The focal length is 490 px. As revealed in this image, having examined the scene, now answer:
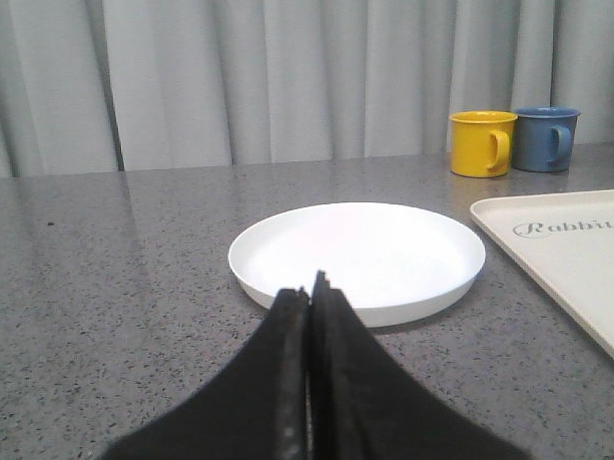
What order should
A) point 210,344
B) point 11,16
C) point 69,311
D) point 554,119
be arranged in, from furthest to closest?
1. point 11,16
2. point 554,119
3. point 69,311
4. point 210,344

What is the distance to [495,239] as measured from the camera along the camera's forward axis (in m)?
0.39

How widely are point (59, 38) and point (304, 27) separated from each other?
31.1cm

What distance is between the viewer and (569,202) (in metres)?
0.46

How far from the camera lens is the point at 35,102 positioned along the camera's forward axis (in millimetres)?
647

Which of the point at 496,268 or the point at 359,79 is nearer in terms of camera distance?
the point at 496,268

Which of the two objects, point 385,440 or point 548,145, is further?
point 548,145

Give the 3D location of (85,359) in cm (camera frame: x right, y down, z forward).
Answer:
(-12.6, 7.3, 28.6)

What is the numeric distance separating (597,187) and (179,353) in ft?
1.52

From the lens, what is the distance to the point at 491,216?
17.76 inches

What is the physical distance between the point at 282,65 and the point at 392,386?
624mm

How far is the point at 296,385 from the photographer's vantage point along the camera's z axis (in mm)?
76

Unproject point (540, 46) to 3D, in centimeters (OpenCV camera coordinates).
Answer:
(31.8, -25.0, 66.3)

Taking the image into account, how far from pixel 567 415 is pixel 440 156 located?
505 mm

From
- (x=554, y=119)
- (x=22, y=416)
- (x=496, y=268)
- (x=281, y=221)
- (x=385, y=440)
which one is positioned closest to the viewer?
(x=385, y=440)

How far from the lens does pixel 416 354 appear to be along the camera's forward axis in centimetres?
27.2

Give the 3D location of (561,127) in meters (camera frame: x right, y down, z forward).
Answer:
(0.288, -0.116, 0.554)

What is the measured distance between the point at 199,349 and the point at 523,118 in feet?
1.56

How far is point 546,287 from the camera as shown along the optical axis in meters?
0.32

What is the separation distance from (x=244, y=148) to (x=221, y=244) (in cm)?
30.0

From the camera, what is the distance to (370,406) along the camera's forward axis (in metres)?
0.07

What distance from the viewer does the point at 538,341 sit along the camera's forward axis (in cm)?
27.6

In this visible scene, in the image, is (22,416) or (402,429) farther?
(22,416)
